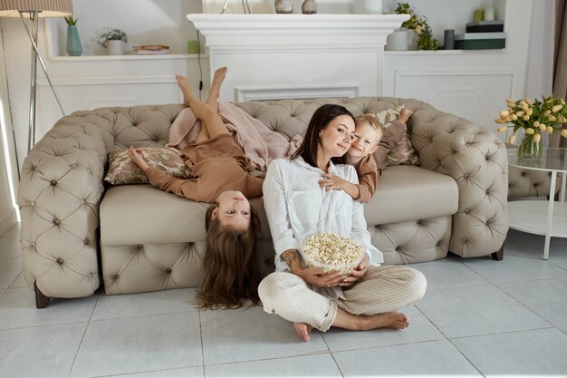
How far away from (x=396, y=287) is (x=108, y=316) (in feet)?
3.57

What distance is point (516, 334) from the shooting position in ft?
6.14

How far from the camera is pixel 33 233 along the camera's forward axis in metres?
2.05

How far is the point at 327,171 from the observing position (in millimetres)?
2170

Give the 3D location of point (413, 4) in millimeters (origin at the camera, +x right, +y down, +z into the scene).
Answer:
(1002, -1425, 4141)

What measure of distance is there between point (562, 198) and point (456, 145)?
0.98 m

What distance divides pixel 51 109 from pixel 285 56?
5.36ft

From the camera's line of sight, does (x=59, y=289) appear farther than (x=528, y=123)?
No

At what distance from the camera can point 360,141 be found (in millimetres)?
2195

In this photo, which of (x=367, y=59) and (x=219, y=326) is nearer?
(x=219, y=326)

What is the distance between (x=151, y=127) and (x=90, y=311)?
3.34 feet

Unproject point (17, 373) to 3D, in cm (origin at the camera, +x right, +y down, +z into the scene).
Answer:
(-84, 58, 169)

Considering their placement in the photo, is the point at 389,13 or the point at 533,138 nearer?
the point at 533,138

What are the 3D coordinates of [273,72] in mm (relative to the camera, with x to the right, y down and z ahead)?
(-65, -802, 3688)

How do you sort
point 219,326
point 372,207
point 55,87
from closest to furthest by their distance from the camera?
point 219,326, point 372,207, point 55,87

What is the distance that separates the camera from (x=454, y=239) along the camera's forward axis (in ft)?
8.34

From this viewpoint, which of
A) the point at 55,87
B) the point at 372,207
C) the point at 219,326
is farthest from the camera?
the point at 55,87

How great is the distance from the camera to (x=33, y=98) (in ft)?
10.4

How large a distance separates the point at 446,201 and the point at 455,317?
0.61m

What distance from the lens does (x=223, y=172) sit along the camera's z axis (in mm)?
2283

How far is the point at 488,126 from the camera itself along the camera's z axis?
4250mm

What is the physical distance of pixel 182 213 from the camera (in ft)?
7.05

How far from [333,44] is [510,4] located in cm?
144
